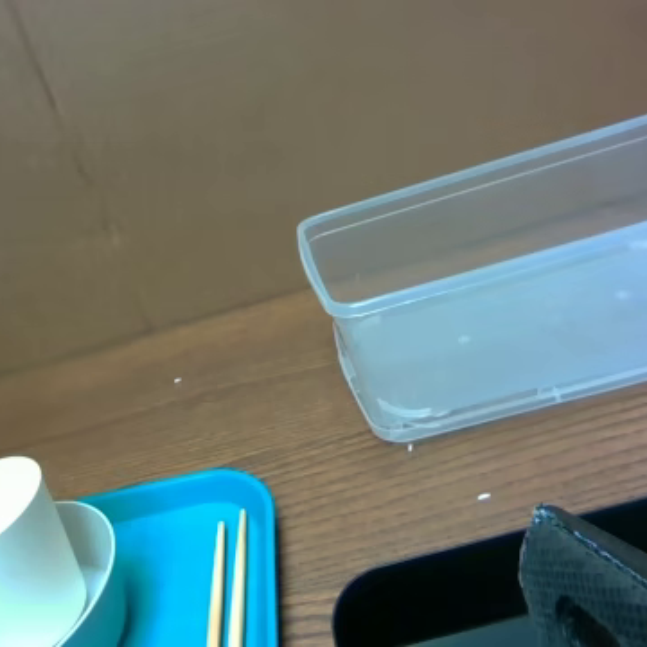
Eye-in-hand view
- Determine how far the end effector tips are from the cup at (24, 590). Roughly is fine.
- 0.23 m
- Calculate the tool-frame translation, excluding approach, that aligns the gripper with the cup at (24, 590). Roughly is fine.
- left: 0.10 m, down: 0.16 m
